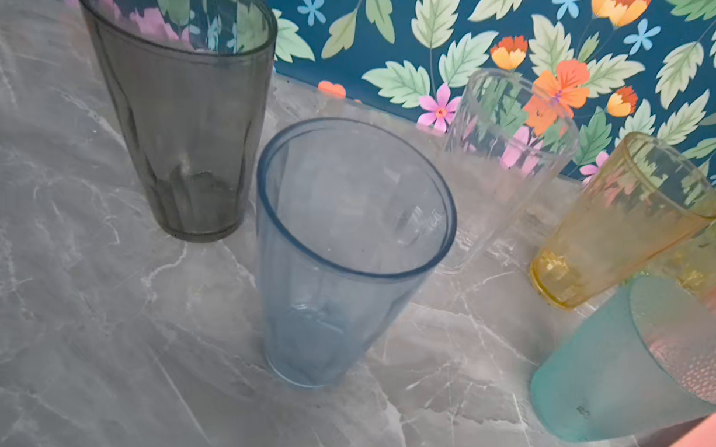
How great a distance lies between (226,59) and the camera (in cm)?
19.6

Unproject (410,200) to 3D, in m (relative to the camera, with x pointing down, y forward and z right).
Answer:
(-0.010, 0.195, 0.027)

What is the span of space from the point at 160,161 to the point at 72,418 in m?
0.13

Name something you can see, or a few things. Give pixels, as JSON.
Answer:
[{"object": "smoky grey glass", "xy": [177, 93]}, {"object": "clear glass", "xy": [512, 136]}, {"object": "pale blue glass", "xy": [348, 251]}]

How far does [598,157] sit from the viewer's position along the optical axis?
506 millimetres

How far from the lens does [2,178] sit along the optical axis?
0.29 metres

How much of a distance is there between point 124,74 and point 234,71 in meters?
0.05

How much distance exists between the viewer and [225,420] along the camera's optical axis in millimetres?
227

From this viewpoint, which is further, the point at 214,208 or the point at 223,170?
the point at 214,208

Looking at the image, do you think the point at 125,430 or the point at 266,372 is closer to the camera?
the point at 125,430

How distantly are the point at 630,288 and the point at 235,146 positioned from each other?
0.806 ft

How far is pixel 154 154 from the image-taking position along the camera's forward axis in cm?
23.5

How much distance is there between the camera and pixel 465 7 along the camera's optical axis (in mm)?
413

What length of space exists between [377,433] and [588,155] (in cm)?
45.7

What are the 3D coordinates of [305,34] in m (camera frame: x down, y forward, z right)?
(-0.186, 0.453, -0.051)

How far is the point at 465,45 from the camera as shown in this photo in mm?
438

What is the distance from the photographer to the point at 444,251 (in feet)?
0.52
